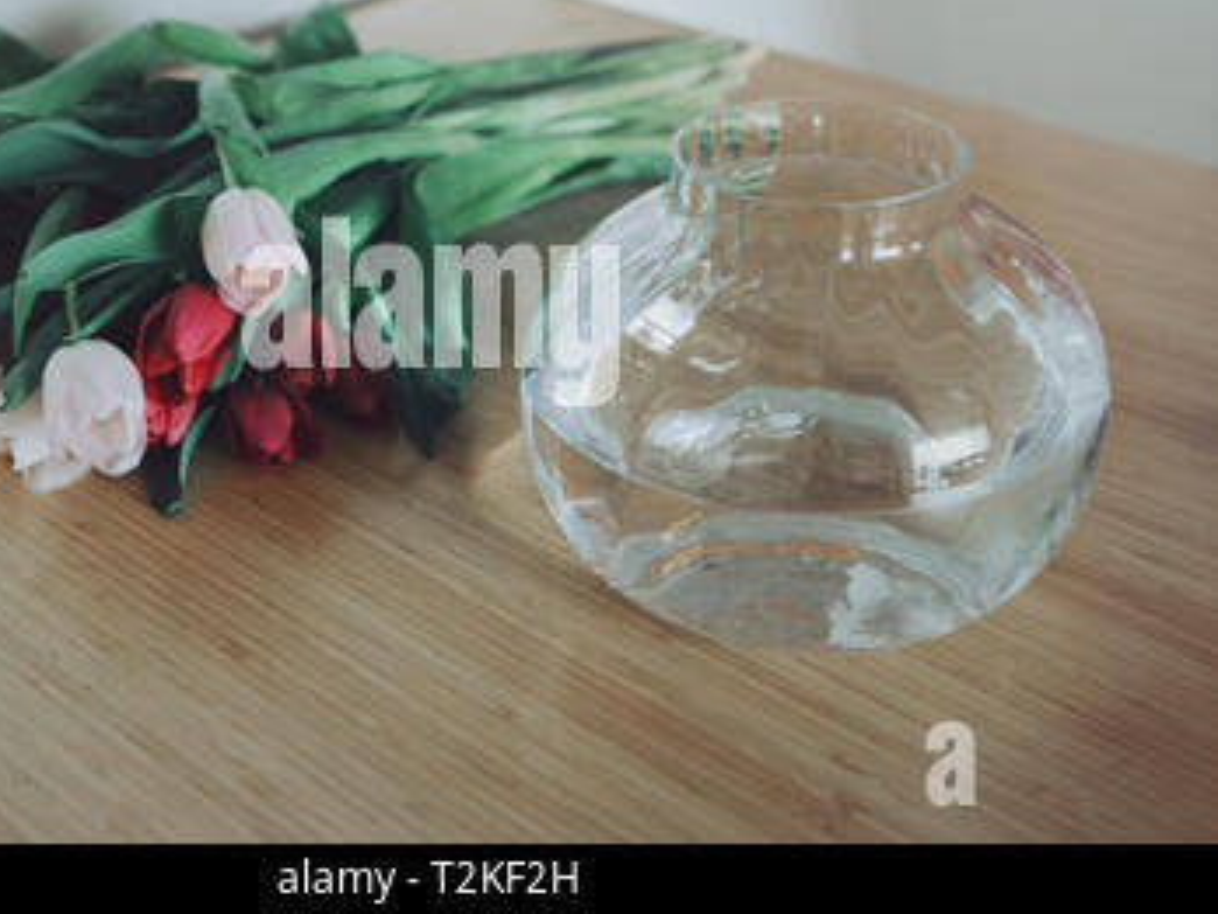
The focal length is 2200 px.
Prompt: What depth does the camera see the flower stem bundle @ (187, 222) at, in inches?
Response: 29.9 inches

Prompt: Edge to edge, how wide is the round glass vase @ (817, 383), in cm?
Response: 18.0 centimeters

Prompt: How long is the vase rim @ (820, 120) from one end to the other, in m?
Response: 0.094 meters

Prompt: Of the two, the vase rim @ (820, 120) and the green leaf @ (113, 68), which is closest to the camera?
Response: The vase rim

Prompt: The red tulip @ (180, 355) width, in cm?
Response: 2.9 centimeters

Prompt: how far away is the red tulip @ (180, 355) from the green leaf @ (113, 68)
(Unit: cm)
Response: 17.8 centimeters

